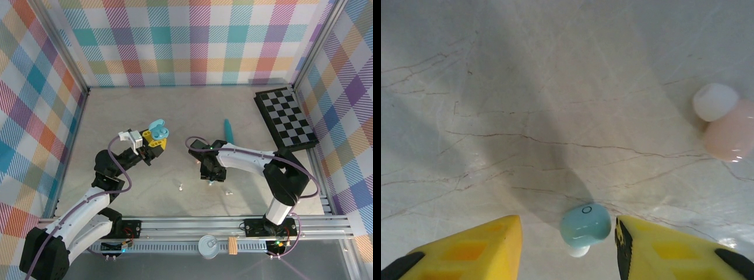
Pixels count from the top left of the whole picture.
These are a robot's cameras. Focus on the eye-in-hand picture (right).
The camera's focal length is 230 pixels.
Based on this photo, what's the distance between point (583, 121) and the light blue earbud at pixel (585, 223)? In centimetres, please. roughly 4.1 centimetres
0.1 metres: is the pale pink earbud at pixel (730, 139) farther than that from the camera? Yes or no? no
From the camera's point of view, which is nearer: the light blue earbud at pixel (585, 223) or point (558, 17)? Going with point (558, 17).
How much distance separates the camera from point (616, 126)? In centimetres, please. 8.4 centimetres or so.
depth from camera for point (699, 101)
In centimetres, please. Roughly 7.6 centimetres.
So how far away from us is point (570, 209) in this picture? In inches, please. That's 3.9 inches.
